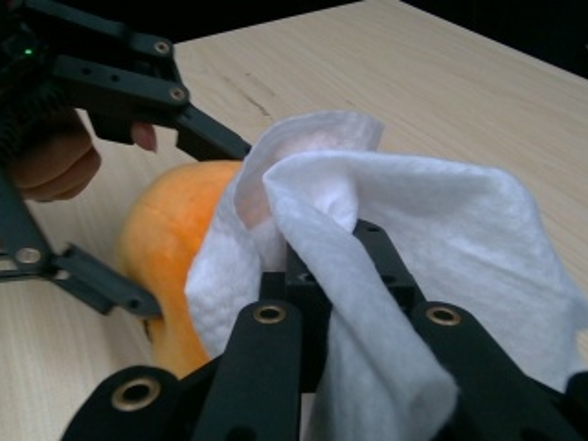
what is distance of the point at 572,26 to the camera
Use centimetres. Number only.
140.0

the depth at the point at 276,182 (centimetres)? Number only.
10.9

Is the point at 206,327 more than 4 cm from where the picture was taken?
Yes.

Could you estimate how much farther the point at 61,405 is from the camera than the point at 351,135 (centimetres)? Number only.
5.2

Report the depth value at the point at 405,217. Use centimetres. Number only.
12.0

